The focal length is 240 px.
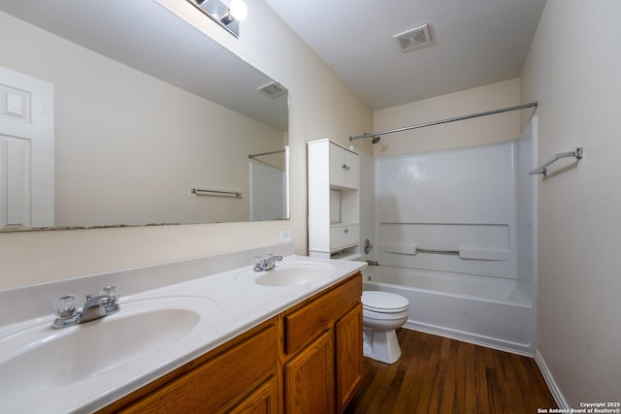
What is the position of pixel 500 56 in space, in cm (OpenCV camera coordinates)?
(163, -129, 206)

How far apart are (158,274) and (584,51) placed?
204cm

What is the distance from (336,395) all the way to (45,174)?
1.36 m

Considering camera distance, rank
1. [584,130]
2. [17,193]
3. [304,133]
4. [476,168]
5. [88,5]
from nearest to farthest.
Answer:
[17,193] < [88,5] < [584,130] < [304,133] < [476,168]

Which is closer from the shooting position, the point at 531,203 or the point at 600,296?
the point at 600,296

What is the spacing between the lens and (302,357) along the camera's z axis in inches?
34.3

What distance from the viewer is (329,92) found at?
2.17 metres

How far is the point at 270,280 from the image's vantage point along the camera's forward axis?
1221 mm

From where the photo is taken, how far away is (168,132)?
102cm

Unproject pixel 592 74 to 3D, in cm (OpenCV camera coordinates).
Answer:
(118, -56, 100)

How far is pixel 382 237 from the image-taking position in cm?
305

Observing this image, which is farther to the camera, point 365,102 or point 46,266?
point 365,102

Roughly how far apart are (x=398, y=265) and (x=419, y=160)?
4.25ft

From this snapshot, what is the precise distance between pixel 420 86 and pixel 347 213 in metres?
1.59

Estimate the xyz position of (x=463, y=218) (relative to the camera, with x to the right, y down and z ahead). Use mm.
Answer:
(1670, 127, 2617)

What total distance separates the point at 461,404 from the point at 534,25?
8.32 feet

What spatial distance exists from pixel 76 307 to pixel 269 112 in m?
1.30

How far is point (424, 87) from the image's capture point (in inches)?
101

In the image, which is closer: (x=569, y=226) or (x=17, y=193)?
(x=17, y=193)

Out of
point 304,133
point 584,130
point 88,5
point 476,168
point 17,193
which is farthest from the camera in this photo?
point 476,168

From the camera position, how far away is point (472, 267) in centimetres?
257

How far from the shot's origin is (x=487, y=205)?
251 centimetres

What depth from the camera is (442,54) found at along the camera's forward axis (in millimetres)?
2029
